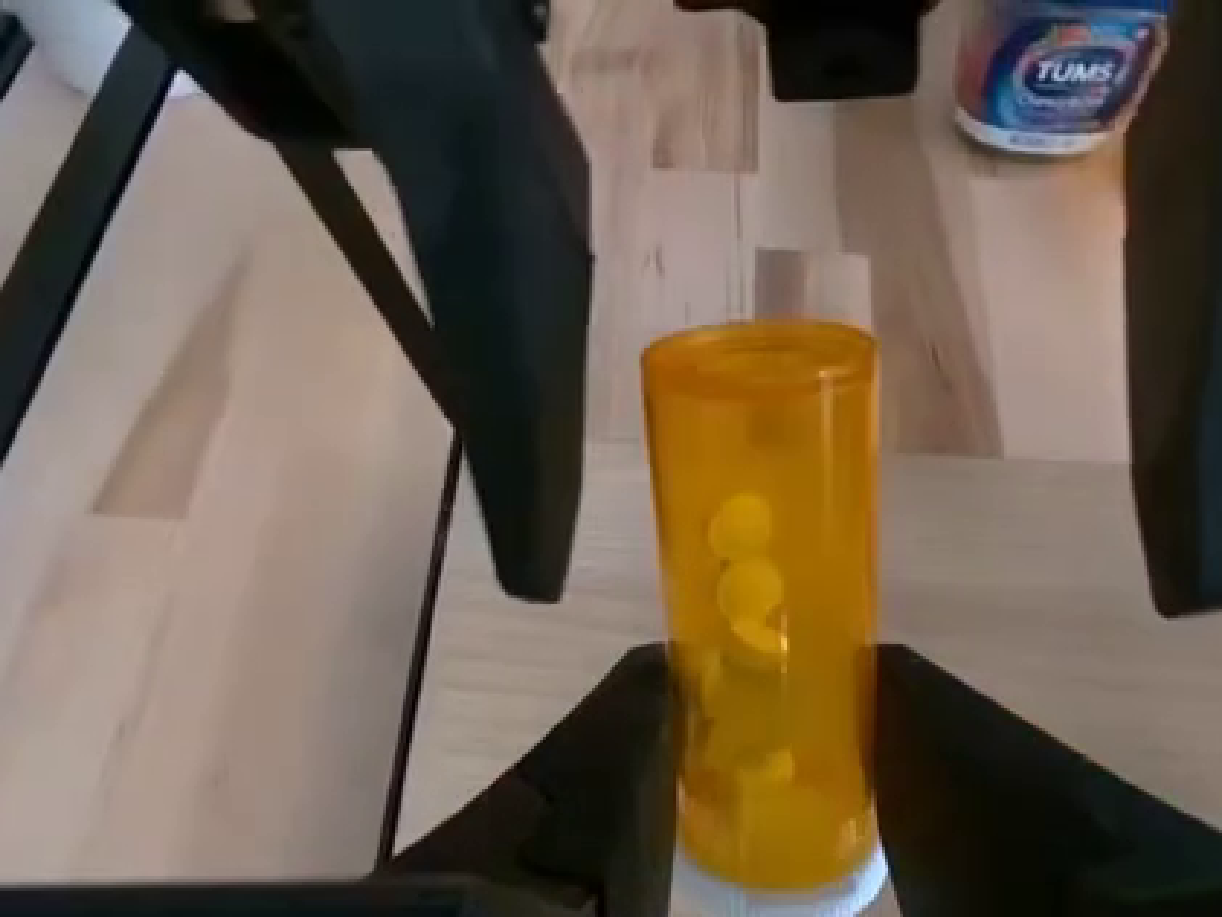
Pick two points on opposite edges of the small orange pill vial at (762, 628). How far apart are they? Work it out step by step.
Real size ≈ 2.2 cm
Endpoints: (665, 630), (874, 626)
Apparent size = √((874 − 665)² + (630 − 626)²) = 209 px
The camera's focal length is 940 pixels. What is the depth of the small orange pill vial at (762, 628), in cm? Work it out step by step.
Distance from the camera = focal length × real size ÷ apparent size = 940 × 2.2 ÷ 209 = 9.9 cm
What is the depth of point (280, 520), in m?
0.292
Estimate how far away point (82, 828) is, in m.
0.249
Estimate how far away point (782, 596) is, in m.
0.092
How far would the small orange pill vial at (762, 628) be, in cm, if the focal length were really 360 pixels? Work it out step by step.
Distance from the camera = focal length × real size ÷ apparent size = 360 × 2.2 ÷ 209 = 3.8 cm
